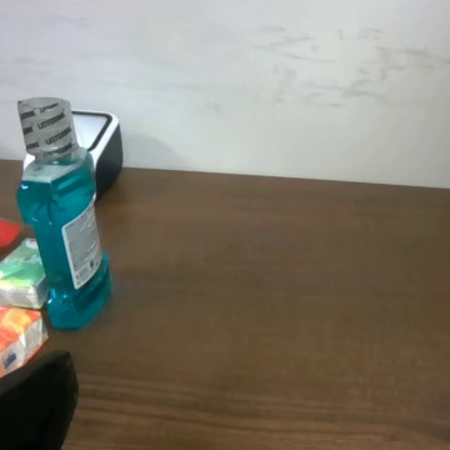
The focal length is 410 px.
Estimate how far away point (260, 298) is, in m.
0.379
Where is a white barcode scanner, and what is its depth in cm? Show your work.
Pixel: (98, 133)
Opposite edges: (93, 111), (112, 185)
Size in the image = √((112 − 93)² + (185 − 111)²) = 76 px
Actual size ≈ 10.2 cm
Distance from the camera = focal length × actual size ÷ size in the image = 410 × 10.2 ÷ 76 = 55.0 cm
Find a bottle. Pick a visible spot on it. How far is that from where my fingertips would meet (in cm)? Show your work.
Where the fingertips would meet: pixel (270, 372), depth ≈ 9.5 cm
Bottle: pixel (56, 191), depth ≈ 27.3 cm
Ahead = object depth − fingertip depth = 27.3 − 9.5 = 17.8 cm
Right of the fingertips ≈ -14.5 cm
Down from the fingertips ≈ -5.6 cm
Total distance = √(ahead² + right² + down²) = √(17.8² + (-14.5)² + (-5.6)²) = 23.6 cm
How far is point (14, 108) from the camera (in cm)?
59.3
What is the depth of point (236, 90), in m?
0.576
